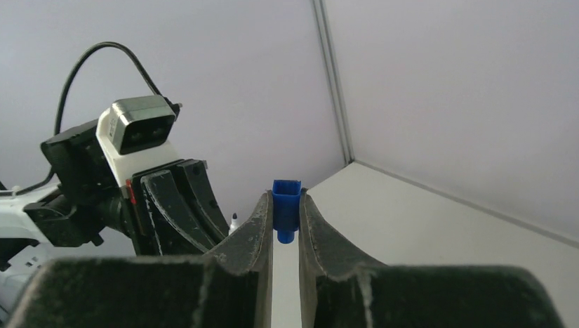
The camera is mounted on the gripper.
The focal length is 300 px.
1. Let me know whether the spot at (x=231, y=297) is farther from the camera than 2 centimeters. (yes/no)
Yes.
